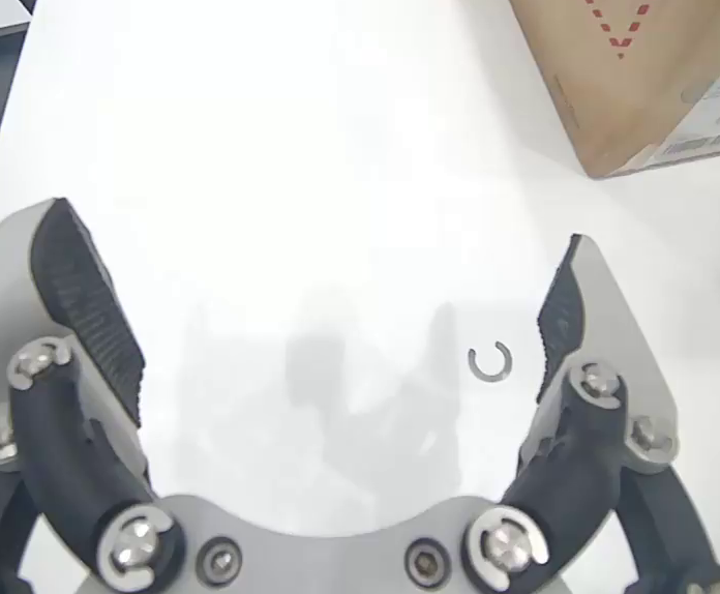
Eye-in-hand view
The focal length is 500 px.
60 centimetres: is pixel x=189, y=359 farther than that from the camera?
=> no
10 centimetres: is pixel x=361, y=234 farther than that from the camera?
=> yes
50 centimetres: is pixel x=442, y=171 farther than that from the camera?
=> no
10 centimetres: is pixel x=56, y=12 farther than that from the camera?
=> yes
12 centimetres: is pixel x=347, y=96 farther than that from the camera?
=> yes
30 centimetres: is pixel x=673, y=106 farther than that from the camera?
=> no
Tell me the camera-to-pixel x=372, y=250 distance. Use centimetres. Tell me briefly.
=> 24.4 centimetres from the camera.
